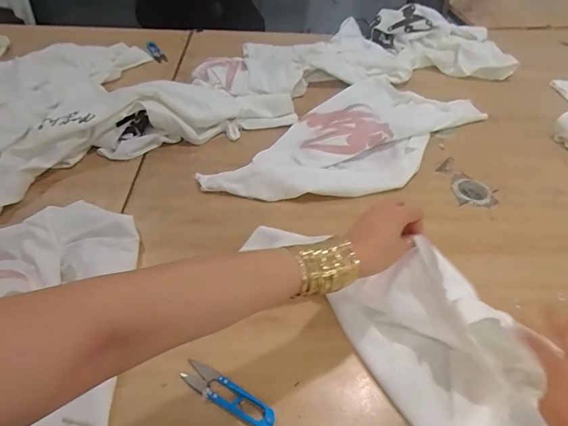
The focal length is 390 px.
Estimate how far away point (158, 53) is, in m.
1.022
